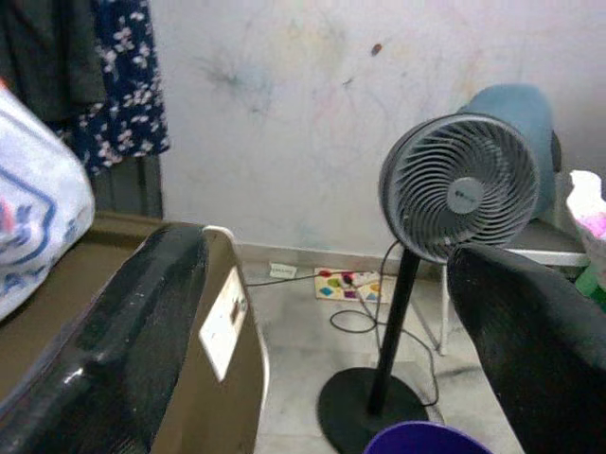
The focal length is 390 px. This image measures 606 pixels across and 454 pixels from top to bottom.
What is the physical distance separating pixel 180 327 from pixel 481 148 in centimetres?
64.1

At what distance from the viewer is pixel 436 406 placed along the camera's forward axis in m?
1.024

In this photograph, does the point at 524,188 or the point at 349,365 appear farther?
the point at 349,365

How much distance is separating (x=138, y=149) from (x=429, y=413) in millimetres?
1039

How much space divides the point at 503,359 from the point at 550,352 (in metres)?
0.015

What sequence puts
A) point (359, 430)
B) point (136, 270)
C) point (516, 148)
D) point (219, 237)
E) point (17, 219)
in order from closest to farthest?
point (136, 270) → point (17, 219) → point (219, 237) → point (516, 148) → point (359, 430)

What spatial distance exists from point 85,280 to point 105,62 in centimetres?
77.1

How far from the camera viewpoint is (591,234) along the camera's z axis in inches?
9.10

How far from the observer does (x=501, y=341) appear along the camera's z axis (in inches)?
3.09

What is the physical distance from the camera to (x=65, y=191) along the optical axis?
309mm

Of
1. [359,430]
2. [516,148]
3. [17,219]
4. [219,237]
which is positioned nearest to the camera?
[17,219]

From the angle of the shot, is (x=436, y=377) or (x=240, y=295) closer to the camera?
(x=240, y=295)

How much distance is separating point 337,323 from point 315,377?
0.248 m

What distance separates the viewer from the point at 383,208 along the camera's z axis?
653 mm

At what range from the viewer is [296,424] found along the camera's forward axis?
37.01 inches

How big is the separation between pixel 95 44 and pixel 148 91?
289 millimetres

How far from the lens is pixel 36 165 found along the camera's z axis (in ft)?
0.945

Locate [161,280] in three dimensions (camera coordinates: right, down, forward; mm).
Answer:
(-25, 9, 68)

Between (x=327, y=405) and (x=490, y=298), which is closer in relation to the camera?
(x=490, y=298)

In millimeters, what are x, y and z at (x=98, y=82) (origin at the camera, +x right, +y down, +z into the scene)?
(-395, -279, 734)

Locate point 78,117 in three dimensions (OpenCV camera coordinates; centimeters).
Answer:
(-47.8, -23.3, 80.8)

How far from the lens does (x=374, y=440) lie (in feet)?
2.063

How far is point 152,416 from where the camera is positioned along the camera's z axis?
70 mm
